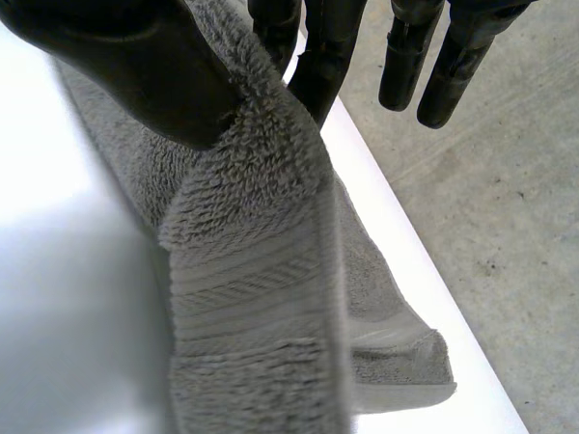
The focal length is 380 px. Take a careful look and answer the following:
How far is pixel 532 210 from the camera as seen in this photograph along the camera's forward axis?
57.0 centimetres

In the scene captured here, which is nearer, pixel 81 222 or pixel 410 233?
pixel 81 222

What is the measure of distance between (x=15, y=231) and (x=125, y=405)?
0.272 ft

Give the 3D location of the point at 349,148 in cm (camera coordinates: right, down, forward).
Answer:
(9.9, -11.4, 62.7)

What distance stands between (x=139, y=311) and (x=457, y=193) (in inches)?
23.04

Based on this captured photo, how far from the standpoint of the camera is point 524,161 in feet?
1.908

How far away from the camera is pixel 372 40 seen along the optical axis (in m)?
0.755

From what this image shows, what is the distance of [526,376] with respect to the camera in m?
0.558

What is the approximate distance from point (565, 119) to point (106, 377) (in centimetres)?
66.0

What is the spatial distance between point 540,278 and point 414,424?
377 mm

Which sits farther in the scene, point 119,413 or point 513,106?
point 513,106

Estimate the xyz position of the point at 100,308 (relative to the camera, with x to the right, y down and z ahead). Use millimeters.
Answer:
(-80, 39, 161)

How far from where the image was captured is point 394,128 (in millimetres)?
710

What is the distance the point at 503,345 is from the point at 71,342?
2.004 feet

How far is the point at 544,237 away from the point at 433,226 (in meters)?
0.160

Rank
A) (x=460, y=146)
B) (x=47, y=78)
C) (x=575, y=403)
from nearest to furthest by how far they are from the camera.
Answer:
(x=47, y=78) < (x=575, y=403) < (x=460, y=146)

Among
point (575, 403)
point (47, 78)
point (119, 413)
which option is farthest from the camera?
point (575, 403)

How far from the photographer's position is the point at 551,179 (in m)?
0.559

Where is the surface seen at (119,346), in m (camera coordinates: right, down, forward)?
(-0.071, 0.054, 0.158)

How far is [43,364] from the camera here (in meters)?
0.137

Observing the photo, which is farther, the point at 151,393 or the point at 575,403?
the point at 575,403

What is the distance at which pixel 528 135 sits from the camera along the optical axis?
0.581 metres

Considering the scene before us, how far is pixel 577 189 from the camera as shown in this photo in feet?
1.772
